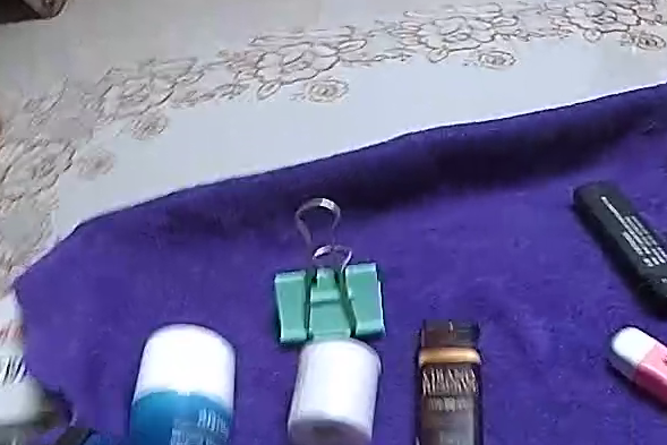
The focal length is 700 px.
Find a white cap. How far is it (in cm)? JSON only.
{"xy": [332, 399], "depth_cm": 22.1}
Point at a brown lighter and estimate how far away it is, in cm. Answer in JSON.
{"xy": [449, 438], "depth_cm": 22.5}
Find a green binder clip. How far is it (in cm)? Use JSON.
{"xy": [326, 300], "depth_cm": 26.9}
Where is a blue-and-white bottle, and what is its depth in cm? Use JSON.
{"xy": [179, 442], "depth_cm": 20.4}
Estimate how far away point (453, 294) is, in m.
0.284
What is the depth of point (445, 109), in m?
0.397
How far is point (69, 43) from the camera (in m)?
1.539
